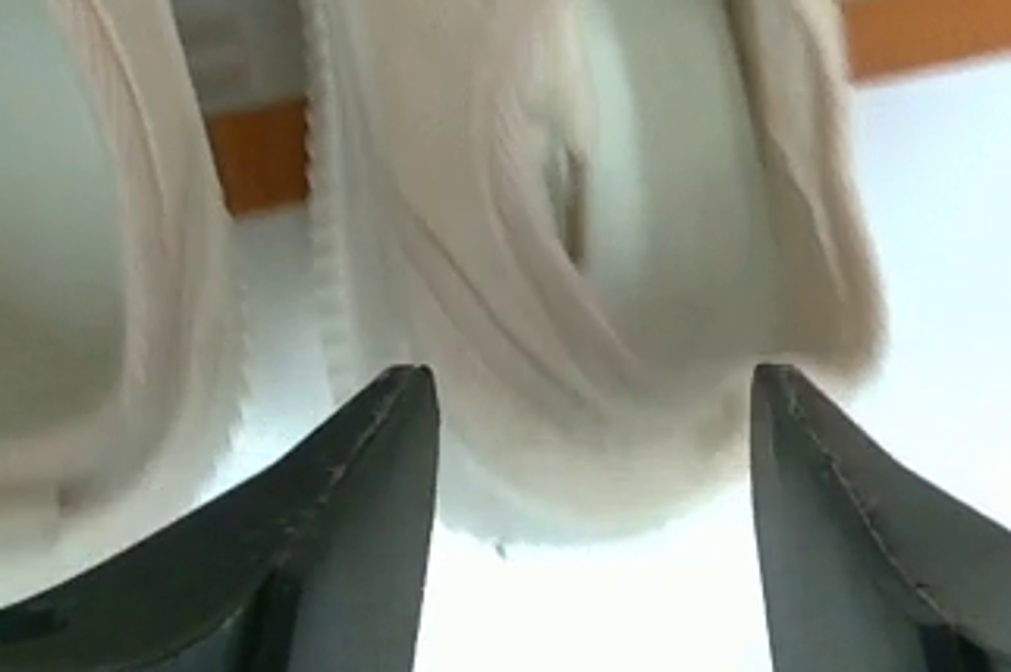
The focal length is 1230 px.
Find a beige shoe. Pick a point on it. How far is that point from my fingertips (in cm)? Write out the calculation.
Where the fingertips would meet: pixel (589, 399), depth ~ 14.9 cm
Beige shoe: pixel (588, 205), depth ~ 17.4 cm
Forward = object depth - fingertip depth = 17.4 - 14.9 = 2.5 cm
Right of the fingertips ~ 0.0 cm
Down from the fingertips ~ -2.4 cm
Straight-line distance = sqrt(forward**2 + right**2 + down**2) = sqrt(2.5**2 + 0.0**2 + (-2.4)**2) = 3.5 cm
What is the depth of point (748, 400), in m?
0.171
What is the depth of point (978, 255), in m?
0.309
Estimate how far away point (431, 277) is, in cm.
17.4
